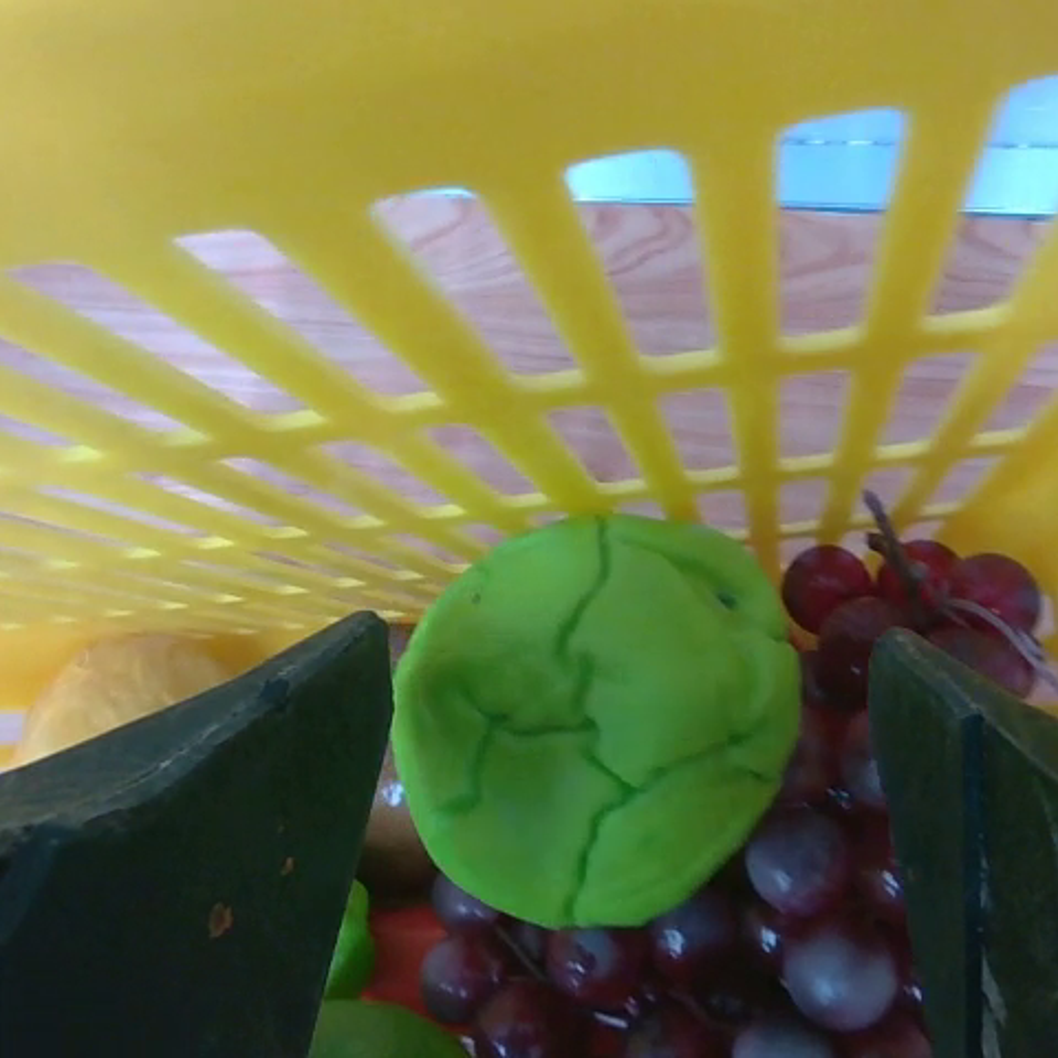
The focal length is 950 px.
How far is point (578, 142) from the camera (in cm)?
6.5
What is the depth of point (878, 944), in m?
0.175
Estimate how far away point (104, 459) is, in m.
0.121
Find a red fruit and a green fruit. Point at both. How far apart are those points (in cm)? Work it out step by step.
Red fruit: at (827, 574), depth: about 20.7 cm
Green fruit: at (594, 732), depth: about 13.9 cm
Offset in the image plane: about 5.0 cm
Depth offset = 20.7 - 13.9 = 6.8 cm
Straight-line distance = sqrt(offset in the image plane^2 + depth offset^2) = sqrt(5.0^2 + 6.8^2) = 8.4 cm
